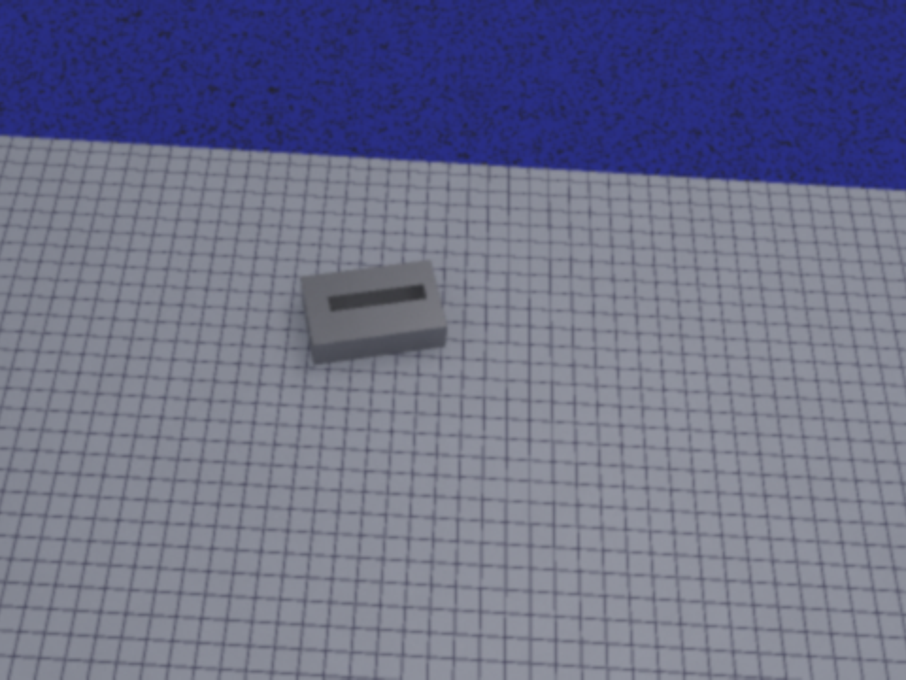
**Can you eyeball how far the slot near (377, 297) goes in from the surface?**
about 0.02 metres

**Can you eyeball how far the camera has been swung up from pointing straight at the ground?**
about 34 degrees

